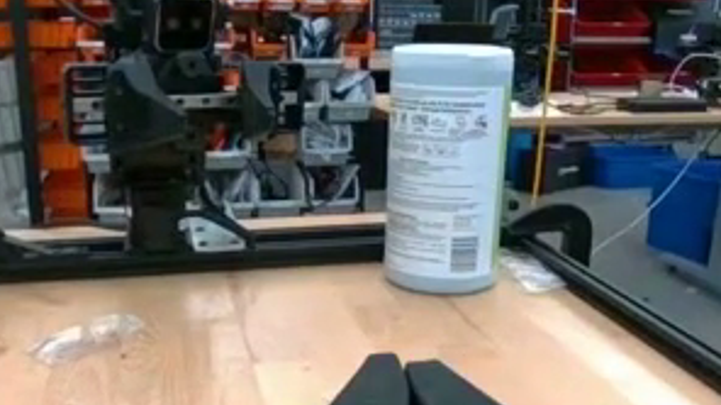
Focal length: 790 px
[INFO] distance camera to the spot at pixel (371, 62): 100.8 inches
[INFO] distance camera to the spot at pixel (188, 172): 28.7 inches
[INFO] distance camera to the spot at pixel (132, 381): 20.7 inches
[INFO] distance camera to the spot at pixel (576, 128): 95.8 inches
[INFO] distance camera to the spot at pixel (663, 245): 133.9 inches
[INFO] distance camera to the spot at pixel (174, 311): 25.6 inches
